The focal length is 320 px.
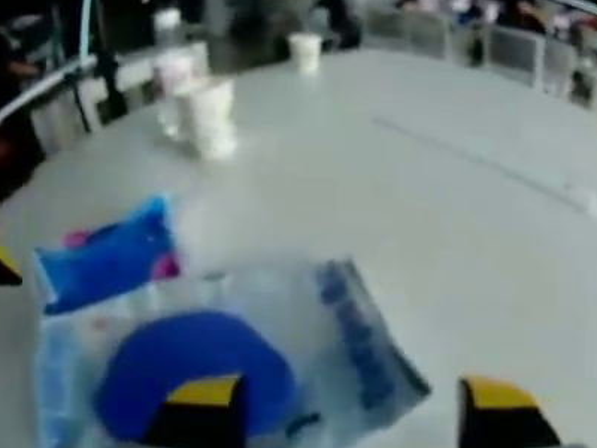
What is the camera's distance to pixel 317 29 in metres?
2.67

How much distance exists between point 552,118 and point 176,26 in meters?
0.63

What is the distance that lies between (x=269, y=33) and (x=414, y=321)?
526.8cm

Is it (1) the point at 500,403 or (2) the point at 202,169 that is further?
(2) the point at 202,169

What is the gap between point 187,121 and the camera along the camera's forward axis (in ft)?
1.03

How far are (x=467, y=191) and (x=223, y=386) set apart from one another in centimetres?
25.5

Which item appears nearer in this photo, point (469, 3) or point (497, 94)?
point (497, 94)

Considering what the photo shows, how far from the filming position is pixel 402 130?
0.37 metres

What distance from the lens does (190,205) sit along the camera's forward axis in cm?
27.6

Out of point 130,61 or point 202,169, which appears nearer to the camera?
point 202,169

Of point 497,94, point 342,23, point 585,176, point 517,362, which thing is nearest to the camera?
point 517,362

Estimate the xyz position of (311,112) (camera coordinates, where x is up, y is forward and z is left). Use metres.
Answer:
(0.157, 0.431, -0.015)

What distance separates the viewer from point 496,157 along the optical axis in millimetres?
306

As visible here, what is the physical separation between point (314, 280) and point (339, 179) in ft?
0.43

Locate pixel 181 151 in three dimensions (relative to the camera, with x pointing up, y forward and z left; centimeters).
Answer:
(9.1, 37.4, 14.9)

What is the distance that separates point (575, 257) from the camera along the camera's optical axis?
0.592ft

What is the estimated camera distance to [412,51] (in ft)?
6.82

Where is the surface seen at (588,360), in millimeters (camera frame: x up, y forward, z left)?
(-82, 117, -171)

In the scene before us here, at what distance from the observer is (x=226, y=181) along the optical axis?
0.30 metres

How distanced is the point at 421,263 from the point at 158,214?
7.15 inches

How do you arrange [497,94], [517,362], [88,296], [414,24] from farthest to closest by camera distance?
[414,24], [497,94], [88,296], [517,362]

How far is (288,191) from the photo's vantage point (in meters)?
0.28

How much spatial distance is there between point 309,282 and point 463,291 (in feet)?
0.32
